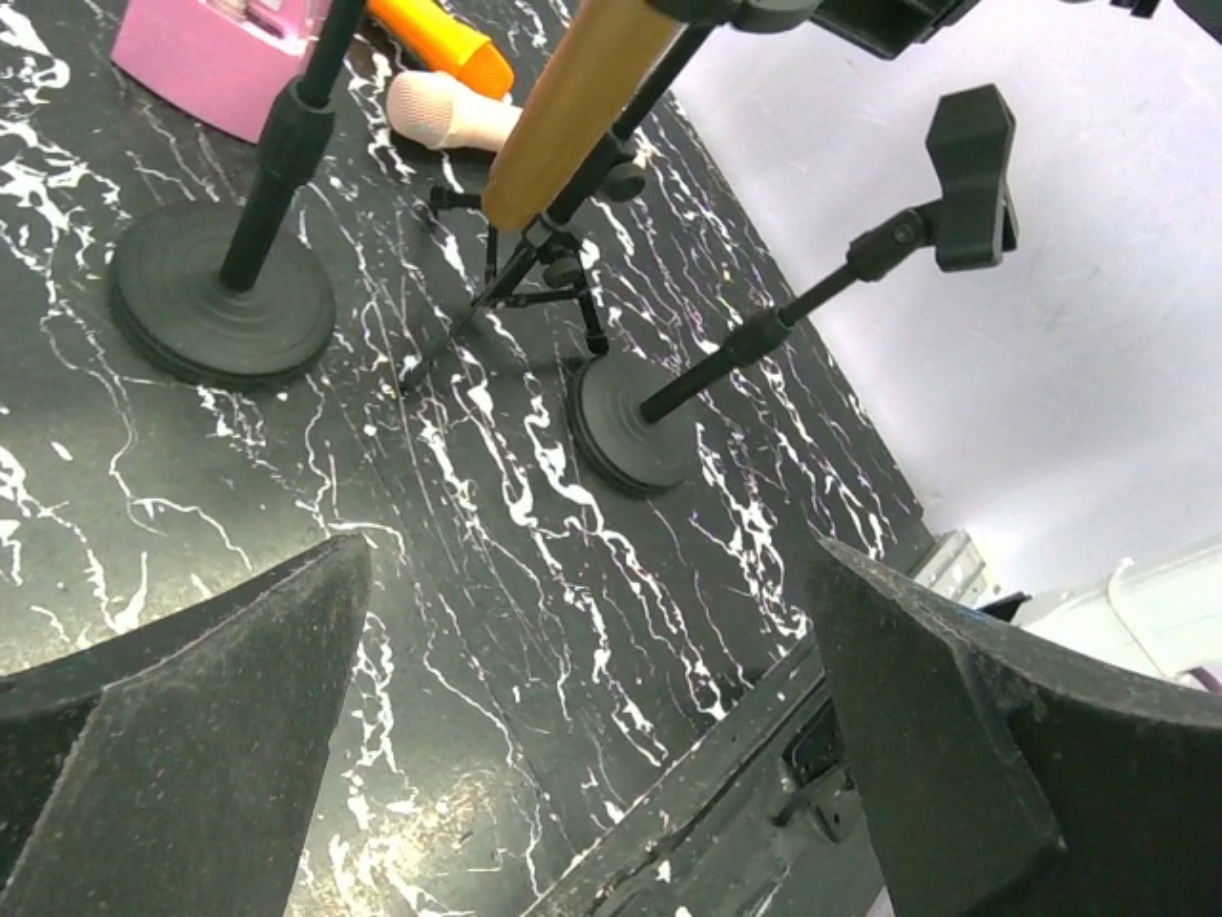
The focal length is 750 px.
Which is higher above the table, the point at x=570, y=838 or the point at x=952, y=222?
The point at x=952, y=222
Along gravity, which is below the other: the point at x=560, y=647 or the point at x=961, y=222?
The point at x=560, y=647
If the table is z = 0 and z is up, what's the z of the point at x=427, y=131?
Approx. 0.024 m
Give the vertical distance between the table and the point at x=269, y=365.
Approx. 0.015 m
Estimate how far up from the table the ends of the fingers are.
Approx. 0.250 m
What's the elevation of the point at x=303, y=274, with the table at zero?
Approx. 0.016 m
